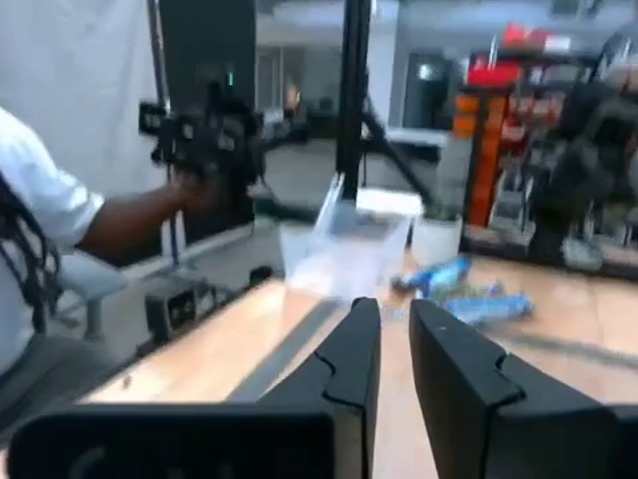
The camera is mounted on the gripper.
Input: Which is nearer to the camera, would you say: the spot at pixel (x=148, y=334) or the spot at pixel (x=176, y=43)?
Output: the spot at pixel (x=148, y=334)
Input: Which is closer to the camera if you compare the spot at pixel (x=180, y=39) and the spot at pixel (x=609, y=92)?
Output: the spot at pixel (x=609, y=92)
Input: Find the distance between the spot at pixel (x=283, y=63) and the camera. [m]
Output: 4.23 meters
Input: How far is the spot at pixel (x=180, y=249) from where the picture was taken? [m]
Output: 2.88 meters
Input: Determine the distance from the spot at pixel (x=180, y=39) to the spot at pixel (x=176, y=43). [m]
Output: 0.04 meters
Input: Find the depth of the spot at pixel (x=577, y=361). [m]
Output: 0.44 meters
